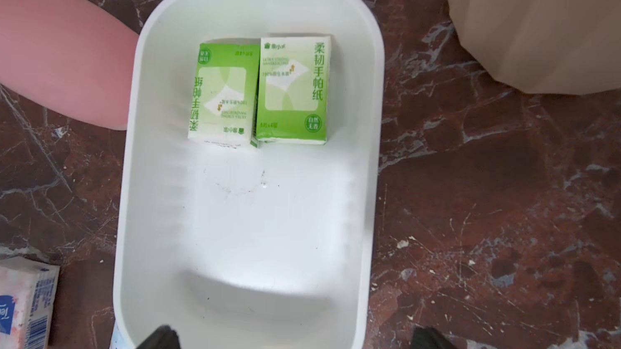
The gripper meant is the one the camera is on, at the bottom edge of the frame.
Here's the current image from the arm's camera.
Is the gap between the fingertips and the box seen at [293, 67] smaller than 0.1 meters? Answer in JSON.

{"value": false}

